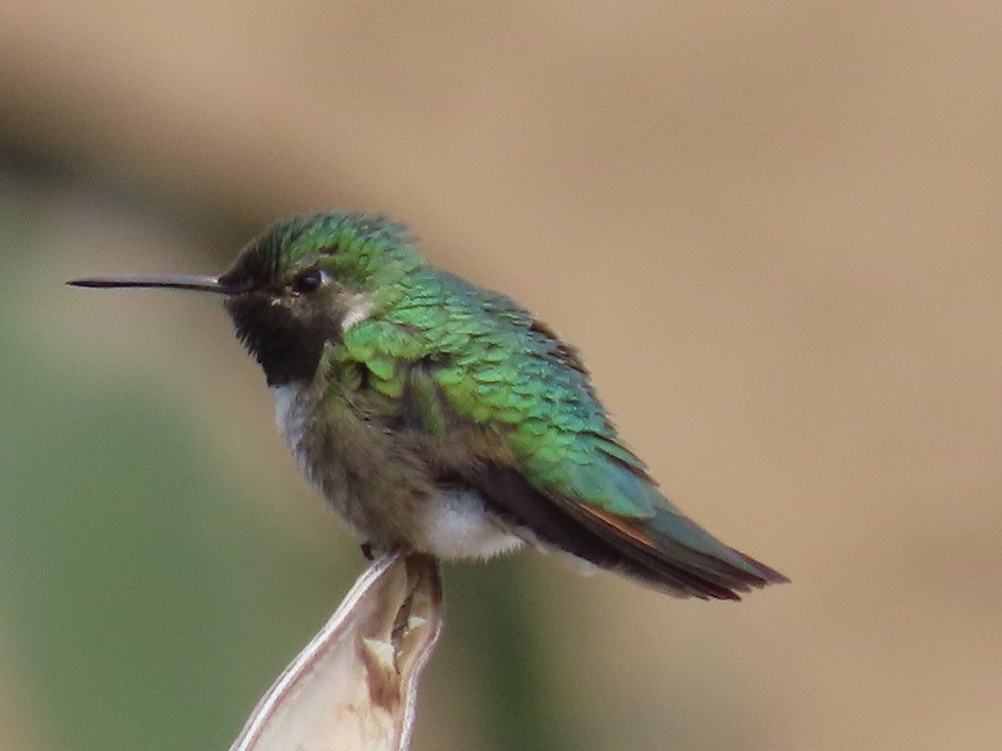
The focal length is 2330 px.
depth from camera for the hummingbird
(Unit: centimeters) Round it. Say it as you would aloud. Twenty-six centimetres.
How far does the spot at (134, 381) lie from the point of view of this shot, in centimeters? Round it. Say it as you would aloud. Twenty-seven centimetres.
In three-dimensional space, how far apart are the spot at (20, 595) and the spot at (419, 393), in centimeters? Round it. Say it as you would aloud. Five centimetres.
